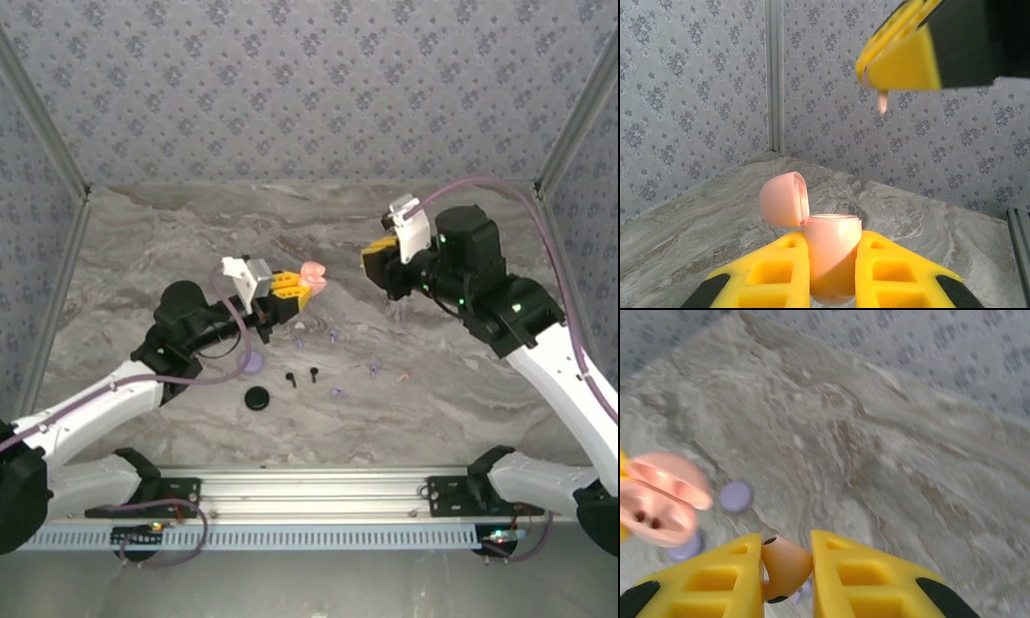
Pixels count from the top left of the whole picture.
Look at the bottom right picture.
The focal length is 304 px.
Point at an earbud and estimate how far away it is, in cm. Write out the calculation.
Position in the image: (784, 566)
Opposite edges: (785, 539), (788, 597)
Size in pixels = √((788 - 785)² + (597 - 539)²) = 58 px
Actual size ≈ 1.7 cm
Depth = focal length × actual size / size in pixels = 304 × 1.7 / 58 = 8.9 cm
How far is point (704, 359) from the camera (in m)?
0.717
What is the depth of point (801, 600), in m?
0.383
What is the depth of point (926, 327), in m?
0.541
